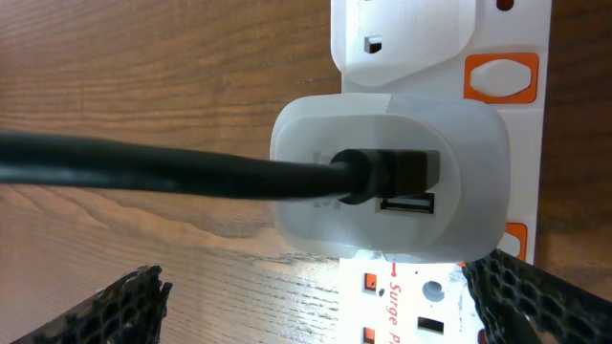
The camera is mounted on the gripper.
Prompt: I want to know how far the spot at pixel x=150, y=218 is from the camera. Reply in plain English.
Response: From the viewpoint of this photo, the spot at pixel x=150, y=218 is 8.4in away.

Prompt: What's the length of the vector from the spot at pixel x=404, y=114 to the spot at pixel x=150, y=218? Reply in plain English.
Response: The Euclidean distance from the spot at pixel x=404, y=114 to the spot at pixel x=150, y=218 measures 7.7in.

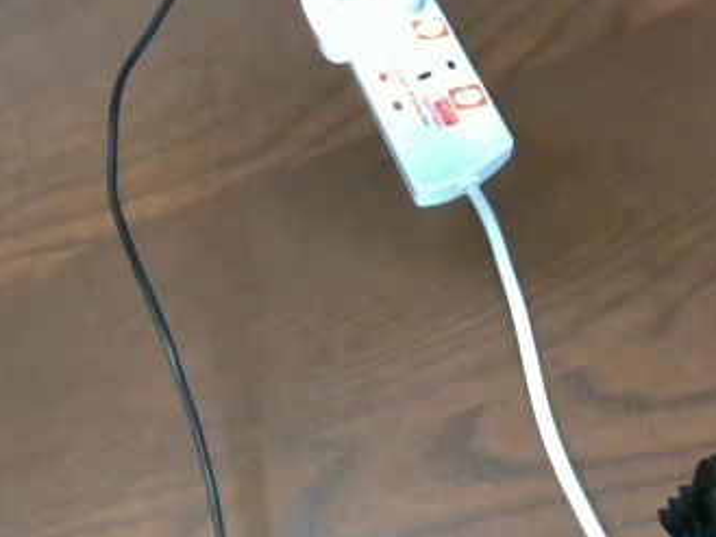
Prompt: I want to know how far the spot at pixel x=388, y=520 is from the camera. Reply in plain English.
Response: From the viewpoint of this photo, the spot at pixel x=388, y=520 is 14.7in away.

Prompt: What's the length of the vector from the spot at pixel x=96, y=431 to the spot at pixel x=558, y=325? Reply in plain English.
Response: The Euclidean distance from the spot at pixel x=96, y=431 to the spot at pixel x=558, y=325 measures 10.8in.

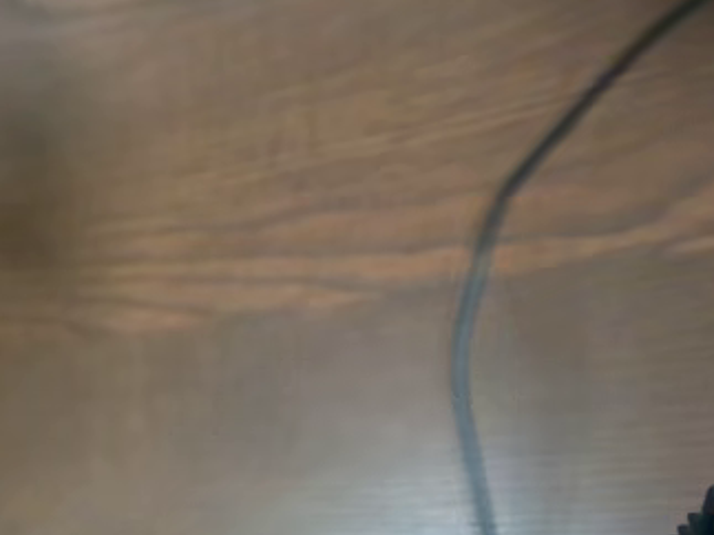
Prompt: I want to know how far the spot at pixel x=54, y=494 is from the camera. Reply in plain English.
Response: From the viewpoint of this photo, the spot at pixel x=54, y=494 is 17.2in away.

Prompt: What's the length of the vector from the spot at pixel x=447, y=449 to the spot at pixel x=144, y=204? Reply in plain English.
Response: The Euclidean distance from the spot at pixel x=447, y=449 to the spot at pixel x=144, y=204 measures 9.2in.

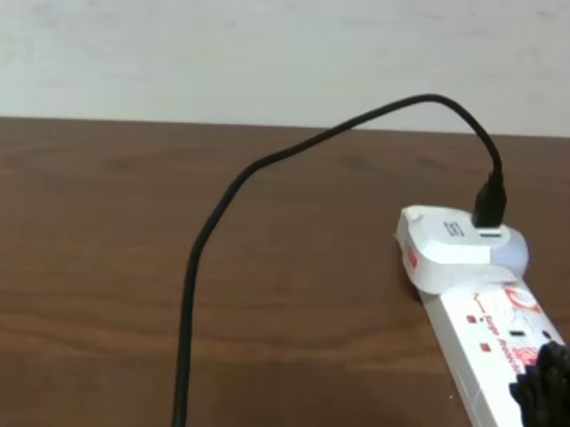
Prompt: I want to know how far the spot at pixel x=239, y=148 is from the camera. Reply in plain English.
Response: From the viewpoint of this photo, the spot at pixel x=239, y=148 is 22.4in away.

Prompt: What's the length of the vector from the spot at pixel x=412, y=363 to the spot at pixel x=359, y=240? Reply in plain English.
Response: The Euclidean distance from the spot at pixel x=412, y=363 to the spot at pixel x=359, y=240 measures 5.0in.

